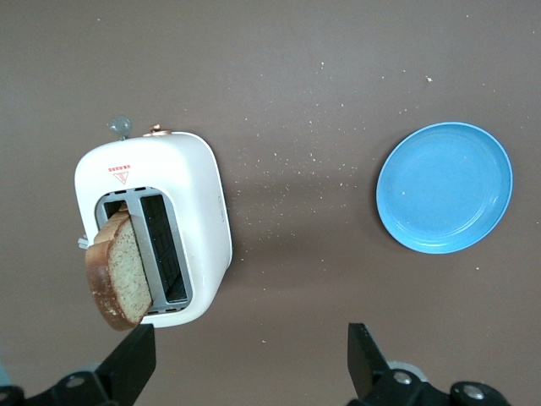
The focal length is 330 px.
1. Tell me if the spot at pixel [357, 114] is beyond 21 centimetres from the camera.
Yes.
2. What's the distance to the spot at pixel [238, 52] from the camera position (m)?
0.461 metres.
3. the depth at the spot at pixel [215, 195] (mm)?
447 millimetres.
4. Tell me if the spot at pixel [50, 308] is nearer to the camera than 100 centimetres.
Yes.
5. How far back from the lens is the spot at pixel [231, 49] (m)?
0.460 metres.
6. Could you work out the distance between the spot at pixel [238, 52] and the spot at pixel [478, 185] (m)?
0.406 metres.
